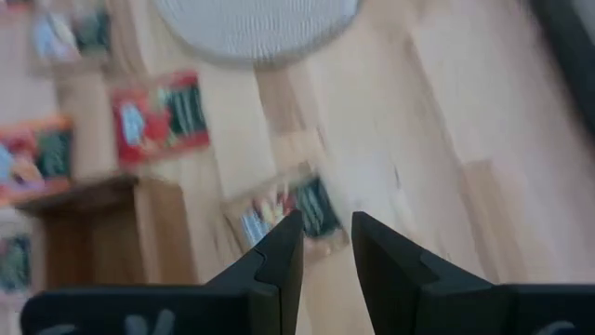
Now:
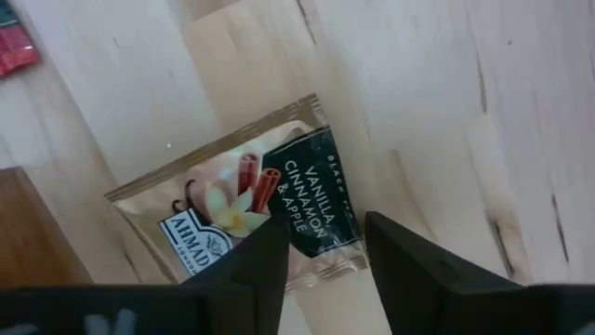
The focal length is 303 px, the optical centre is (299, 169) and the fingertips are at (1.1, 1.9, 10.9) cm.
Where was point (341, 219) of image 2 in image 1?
[327, 222]
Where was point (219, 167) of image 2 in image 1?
[269, 191]
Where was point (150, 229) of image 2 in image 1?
[235, 220]
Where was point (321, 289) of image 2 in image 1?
[317, 270]
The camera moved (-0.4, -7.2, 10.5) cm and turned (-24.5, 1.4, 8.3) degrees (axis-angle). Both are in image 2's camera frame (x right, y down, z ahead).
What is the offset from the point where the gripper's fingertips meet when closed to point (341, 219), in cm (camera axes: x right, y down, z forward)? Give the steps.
Same point in image 1: (327, 222)
Lens distortion: small
Without the rotation = (327, 222) rotated by (24.5, -1.4, -8.3) degrees = (318, 86)
Parallax in y = 86 − 219 = -133 px
Pixels from centre = 86 − 169 = -83 px
Depth = (focal length × move down − pixels from centre × move ahead) / parallax = (303 × (-7.2) − (-83) × 10.5) / (-133) = (-2181.6 − (-871.5)) / (-133) = -1310.1 / (-133) = 9.9 cm
Right of the camera = (x − centre x) × depth / focal length = (341 − 299) × 9.9 / 303 = 1.4 cm
Down from the camera = (y − centre y) × depth / focal length = (219 − 169) × 9.9 / 303 = 1.6 cm
Offset = (right, down, depth) − fingertips = (1.4, 1.6, 9.9) − (1.1, 1.9, 10.9) = (0.3, -0.3, -1.0) cm
Would closing now pinch that exact spot? yes
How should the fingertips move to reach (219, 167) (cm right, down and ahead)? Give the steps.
Same point in image 1: (269, 191)
Lens distortion: small
Without the rotation = (269, 191) rotated by (24.5, -1.4, -8.3) degrees = (253, 62)
Parallax in y = 62 − 167 = -105 px
Pixels from centre = 62 − 169 = -107 px
Depth = (focal length × move down − pixels from centre × move ahead) / parallax = (303 × (-7.2) − (-107) × 10.5) / (-105) = (-2181.6 − (-1123.5)) / (-105) = -1058.1 / (-105) = 10.1 cm
Right of the camera = (x − centre x) × depth / focal length = (219 − 299) × 10.1 / 303 = -2.7 cm
Down from the camera = (y − centre y) × depth / focal length = (167 − 169) × 10.1 / 303 = -0.1 cm
Offset = (right, down, depth) − fingertips = (-2.7, -0.1, 10.1) − (1.1, 1.9, 10.9) = (-3.8, -2.0, -0.8) cm
Would closing now pinch that exact spot? no
